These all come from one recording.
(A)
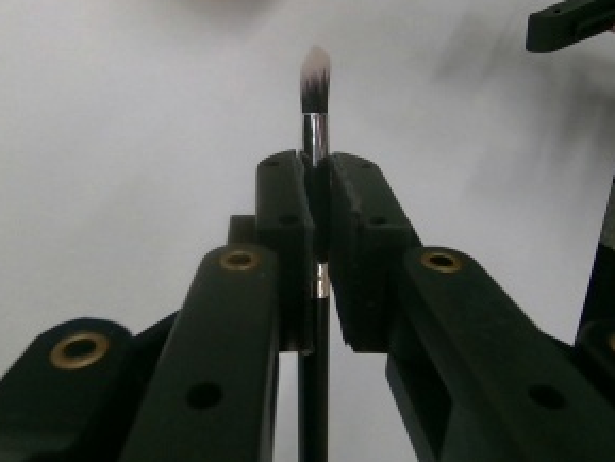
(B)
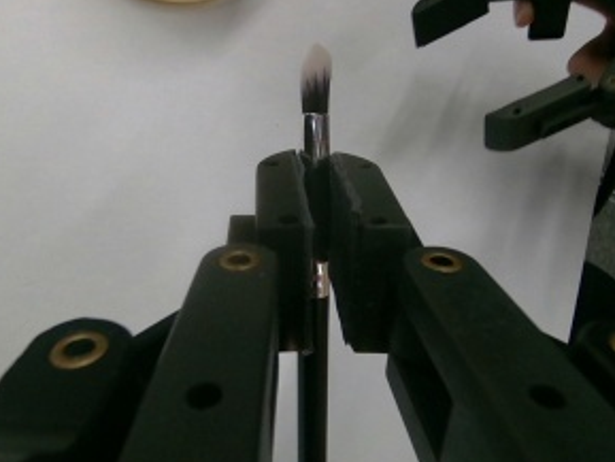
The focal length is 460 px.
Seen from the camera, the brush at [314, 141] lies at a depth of 12 cm.
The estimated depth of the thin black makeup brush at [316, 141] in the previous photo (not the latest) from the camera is 11 cm.
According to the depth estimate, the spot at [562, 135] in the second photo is 33 cm from the camera.
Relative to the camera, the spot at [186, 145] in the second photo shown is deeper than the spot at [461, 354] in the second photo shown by 18 cm.
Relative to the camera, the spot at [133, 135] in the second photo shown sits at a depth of 23 cm.
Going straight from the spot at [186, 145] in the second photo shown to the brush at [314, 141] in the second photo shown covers 14 cm.
